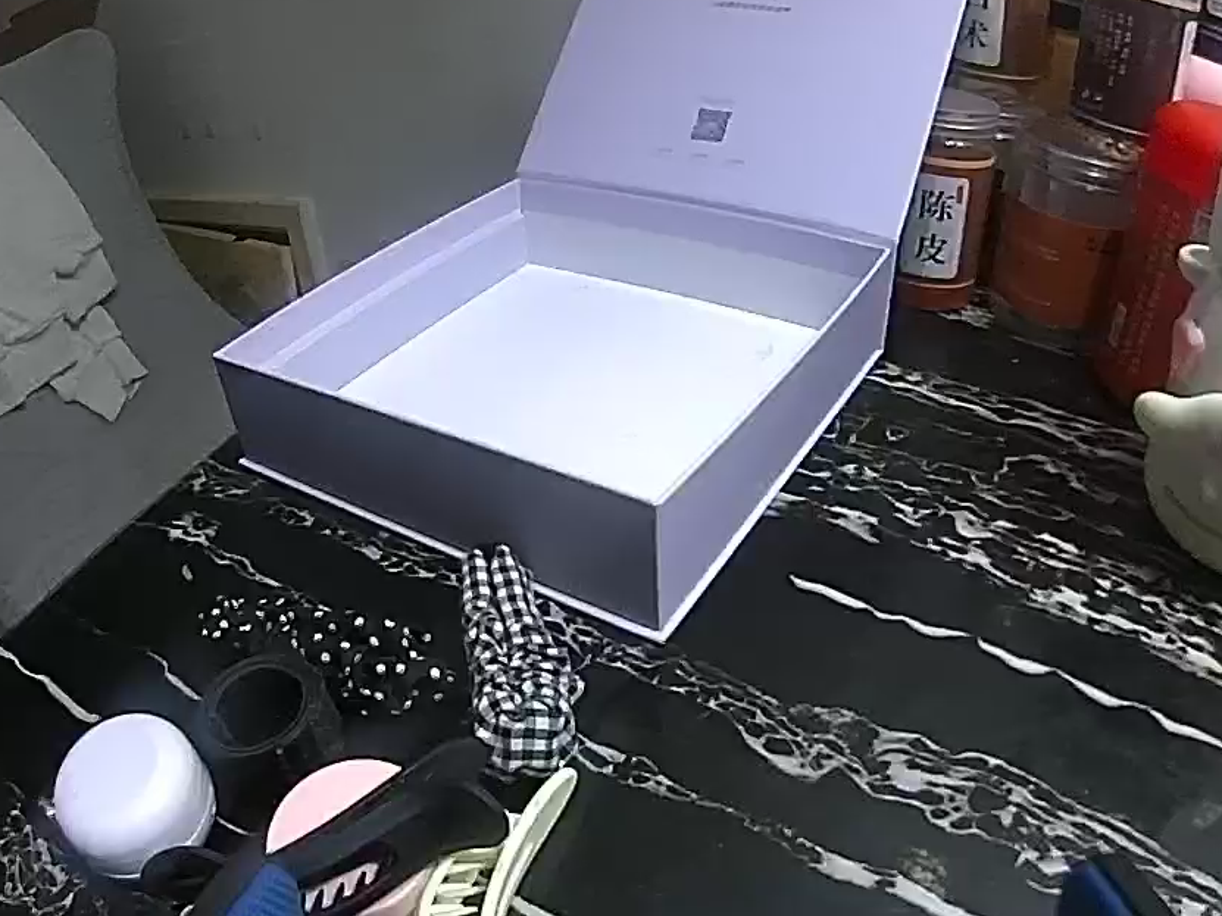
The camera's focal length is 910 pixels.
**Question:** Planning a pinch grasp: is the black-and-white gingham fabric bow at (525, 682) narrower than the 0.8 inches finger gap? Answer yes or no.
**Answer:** no

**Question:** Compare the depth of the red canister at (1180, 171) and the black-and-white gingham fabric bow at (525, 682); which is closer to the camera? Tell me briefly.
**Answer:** Should be the black-and-white gingham fabric bow.

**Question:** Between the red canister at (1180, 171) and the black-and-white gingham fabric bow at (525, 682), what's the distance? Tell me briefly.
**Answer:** Somewhere around 13.5 inches.

